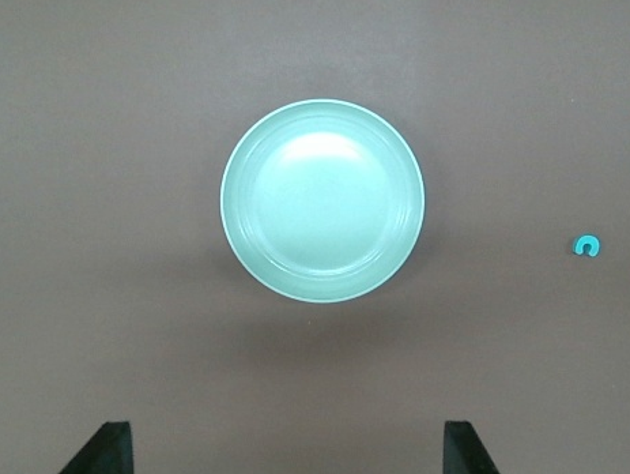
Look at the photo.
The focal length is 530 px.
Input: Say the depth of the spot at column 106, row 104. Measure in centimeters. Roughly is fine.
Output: approximately 52 cm
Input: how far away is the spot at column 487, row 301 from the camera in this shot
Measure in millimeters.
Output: approximately 549 mm
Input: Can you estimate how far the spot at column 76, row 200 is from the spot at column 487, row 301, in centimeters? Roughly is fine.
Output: approximately 43 cm
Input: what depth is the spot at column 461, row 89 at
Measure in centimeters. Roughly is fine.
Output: approximately 52 cm
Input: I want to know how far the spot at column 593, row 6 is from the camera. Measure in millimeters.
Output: approximately 502 mm
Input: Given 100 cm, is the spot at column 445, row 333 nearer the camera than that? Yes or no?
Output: yes
